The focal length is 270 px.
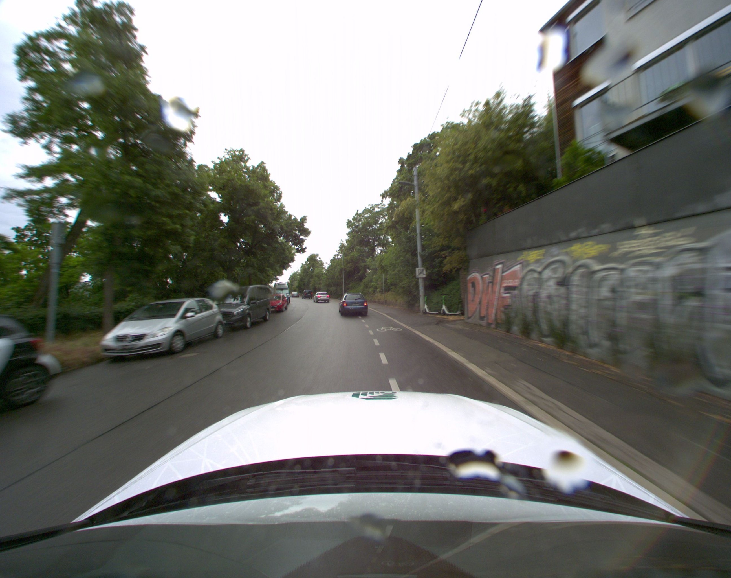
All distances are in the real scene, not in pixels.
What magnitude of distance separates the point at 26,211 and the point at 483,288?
19102 mm

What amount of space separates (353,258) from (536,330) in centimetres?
4056

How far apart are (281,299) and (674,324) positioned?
2299 cm

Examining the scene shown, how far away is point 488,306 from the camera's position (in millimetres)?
9332

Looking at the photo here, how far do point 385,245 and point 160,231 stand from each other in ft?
109

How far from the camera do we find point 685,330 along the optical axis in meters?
3.71

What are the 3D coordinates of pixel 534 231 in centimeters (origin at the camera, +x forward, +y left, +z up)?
(715, -429, 144)

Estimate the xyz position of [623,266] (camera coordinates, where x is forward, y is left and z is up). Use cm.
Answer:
(467, -432, 35)

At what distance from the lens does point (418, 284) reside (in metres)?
16.9

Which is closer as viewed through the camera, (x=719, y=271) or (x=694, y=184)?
(x=719, y=271)

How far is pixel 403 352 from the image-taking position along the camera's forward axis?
676cm

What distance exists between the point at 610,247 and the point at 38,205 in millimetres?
18591

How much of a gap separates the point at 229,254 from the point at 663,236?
64.3ft

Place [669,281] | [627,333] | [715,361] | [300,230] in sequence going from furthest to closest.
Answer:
[300,230] → [627,333] → [669,281] → [715,361]

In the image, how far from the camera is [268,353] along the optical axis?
6905mm

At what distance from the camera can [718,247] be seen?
3428 millimetres

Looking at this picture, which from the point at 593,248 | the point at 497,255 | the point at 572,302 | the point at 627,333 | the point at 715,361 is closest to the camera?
the point at 715,361

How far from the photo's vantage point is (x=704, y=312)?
3.22m

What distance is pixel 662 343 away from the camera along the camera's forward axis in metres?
3.94

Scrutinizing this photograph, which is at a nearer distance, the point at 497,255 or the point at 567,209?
the point at 567,209

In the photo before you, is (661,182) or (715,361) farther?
(661,182)

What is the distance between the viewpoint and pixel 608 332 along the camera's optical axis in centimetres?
480

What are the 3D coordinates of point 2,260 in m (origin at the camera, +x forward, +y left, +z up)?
(10.33, 13.90, 1.01)
